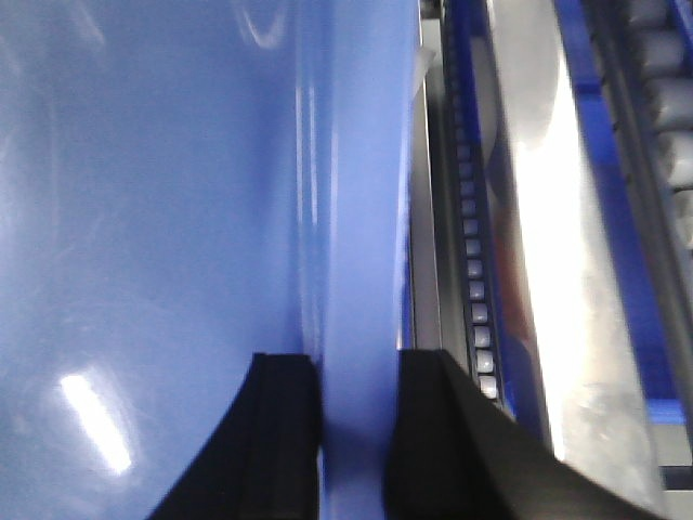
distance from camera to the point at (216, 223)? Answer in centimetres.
20.9 cm
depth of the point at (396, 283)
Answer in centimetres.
9.7 cm
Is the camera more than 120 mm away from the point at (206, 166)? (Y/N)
Y
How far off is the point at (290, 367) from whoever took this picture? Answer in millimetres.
101 mm
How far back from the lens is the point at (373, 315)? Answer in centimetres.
9.7 cm
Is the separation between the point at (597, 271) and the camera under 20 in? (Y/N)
Y
